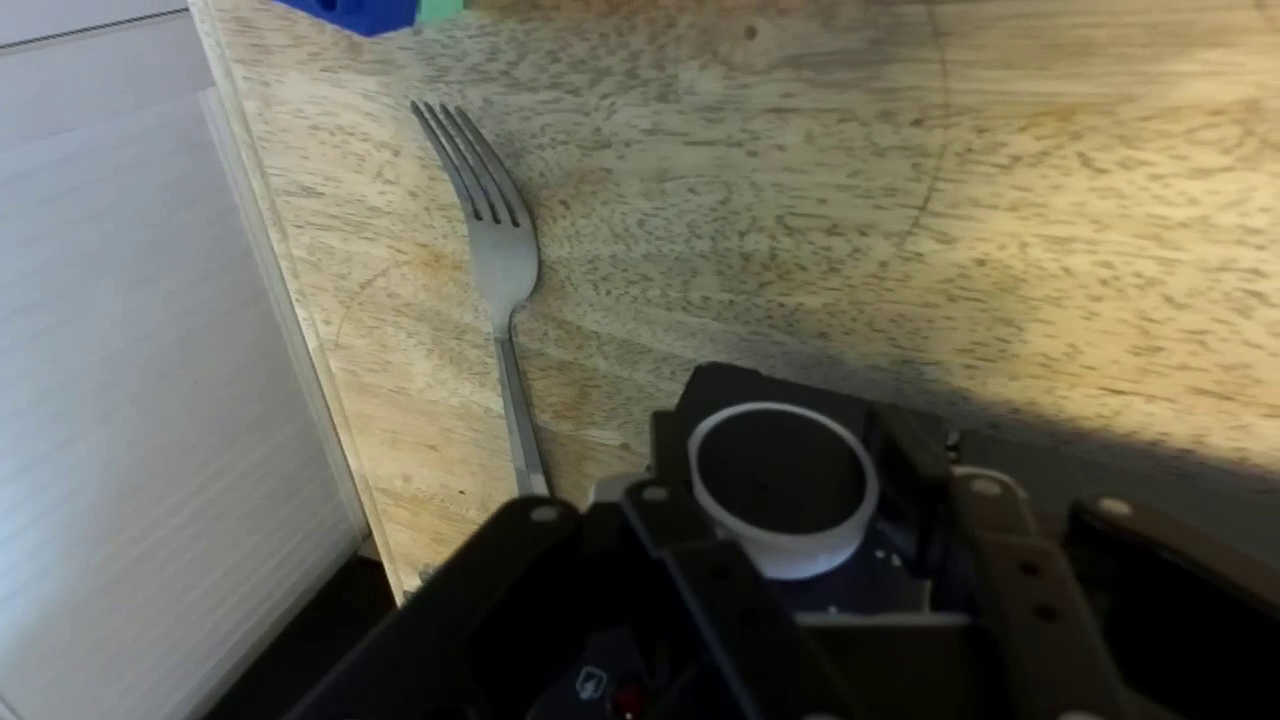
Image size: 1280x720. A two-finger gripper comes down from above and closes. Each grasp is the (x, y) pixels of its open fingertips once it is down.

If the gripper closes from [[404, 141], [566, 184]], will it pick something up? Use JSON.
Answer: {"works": true}

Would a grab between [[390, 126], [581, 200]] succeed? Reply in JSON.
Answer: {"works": true}

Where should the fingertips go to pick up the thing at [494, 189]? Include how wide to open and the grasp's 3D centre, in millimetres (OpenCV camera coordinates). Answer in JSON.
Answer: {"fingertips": [[422, 142], [547, 180]], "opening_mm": 44, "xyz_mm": [-50, -63, 226]}

